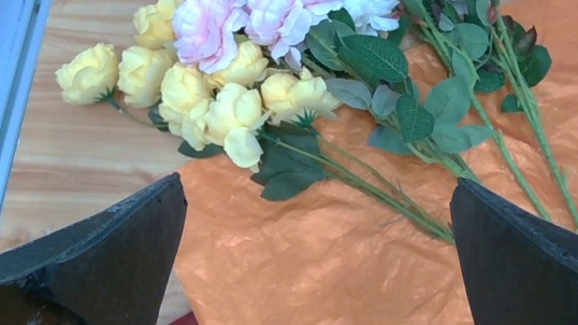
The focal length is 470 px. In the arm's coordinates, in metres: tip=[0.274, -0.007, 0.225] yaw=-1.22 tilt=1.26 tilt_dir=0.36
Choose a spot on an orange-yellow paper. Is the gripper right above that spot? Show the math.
Orange-yellow paper: pixel (324, 288)
Going straight down, the gripper lands at: (326, 259)
Offset right in the image: about -0.002 m
Offset up in the image: about -0.022 m
Image right, in the arm's axes = (cos(yaw), sin(yaw)) = (cos(-1.22), sin(-1.22)) = (0.344, -0.939)
Image up, in the arm's axes = (-sin(yaw), cos(yaw)) = (0.939, 0.344)
Move = offset right * image right + offset up * image up = -0.002 * (0.344, -0.939) + (-0.022) * (0.939, 0.344) = (-0.021, -0.006) m
New position = tip + move = (0.274, -0.007) + (-0.021, -0.006) = (0.253, -0.013) m
Length of the move = sqrt((-0.021)^2 + (-0.006)^2) = 0.022 m
Lined up (within 0.02 m)? 0.022 >= 0.02, so no
